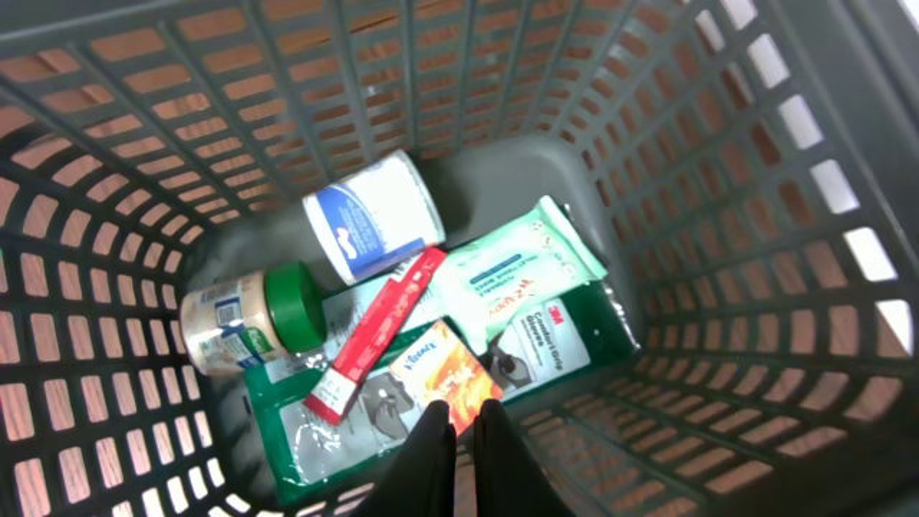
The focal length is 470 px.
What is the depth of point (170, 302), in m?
0.351
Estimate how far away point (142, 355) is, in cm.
30.2
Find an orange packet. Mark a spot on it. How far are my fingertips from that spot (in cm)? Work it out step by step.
Where the fingertips would meet: at (458, 424), depth ≈ 9.5 cm
Orange packet: at (438, 371), depth ≈ 34.3 cm
Forward = object depth - fingertip depth = 34.3 - 9.5 = 24.8 cm
Right of the fingertips ≈ -1.7 cm
Down from the fingertips ≈ 4.9 cm
Total distance = √(forward² + right² + down²) = √(24.8² + (-1.7)² + 4.9²) = 25.3 cm
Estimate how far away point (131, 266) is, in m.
0.317
